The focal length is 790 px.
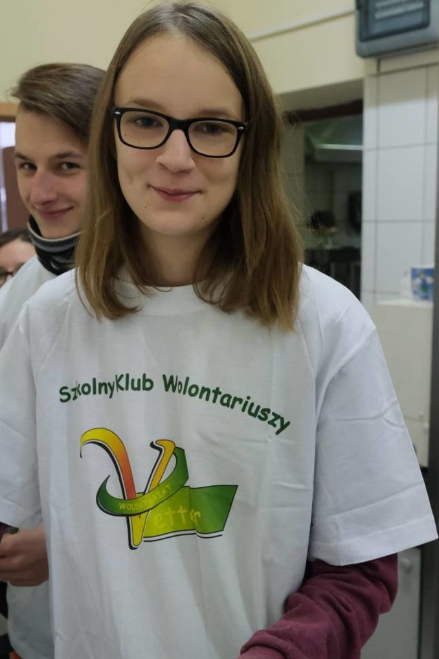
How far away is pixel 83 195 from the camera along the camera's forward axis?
1.24 meters

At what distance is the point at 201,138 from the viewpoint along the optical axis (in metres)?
0.83

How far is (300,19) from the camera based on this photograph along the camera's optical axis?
2851 mm

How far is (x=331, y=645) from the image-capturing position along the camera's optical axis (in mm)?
798

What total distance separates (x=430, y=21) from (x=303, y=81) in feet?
2.00

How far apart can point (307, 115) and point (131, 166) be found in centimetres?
243

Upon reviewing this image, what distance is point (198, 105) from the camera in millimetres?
829

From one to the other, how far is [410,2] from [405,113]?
0.31m

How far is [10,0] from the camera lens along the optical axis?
2.85m

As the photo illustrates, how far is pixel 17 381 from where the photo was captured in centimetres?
98

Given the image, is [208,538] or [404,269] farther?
[404,269]

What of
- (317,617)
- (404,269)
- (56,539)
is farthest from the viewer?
(404,269)

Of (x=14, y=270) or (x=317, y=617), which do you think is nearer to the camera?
(x=317, y=617)

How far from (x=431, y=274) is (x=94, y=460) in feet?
5.11

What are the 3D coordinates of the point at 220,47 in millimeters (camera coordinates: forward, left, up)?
(839, 0, 291)

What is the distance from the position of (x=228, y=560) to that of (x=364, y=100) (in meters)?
2.06

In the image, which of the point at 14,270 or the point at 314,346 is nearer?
the point at 314,346

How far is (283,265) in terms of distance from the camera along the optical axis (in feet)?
2.90

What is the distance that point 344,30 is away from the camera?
8.91 ft

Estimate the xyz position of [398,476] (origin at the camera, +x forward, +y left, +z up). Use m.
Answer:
(0.87, -0.19, -0.16)

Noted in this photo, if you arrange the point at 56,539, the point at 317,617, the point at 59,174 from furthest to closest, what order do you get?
the point at 59,174 → the point at 56,539 → the point at 317,617

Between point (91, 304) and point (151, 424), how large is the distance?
159 mm

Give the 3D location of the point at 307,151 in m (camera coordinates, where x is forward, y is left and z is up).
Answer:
(3.22, -0.34, 0.70)
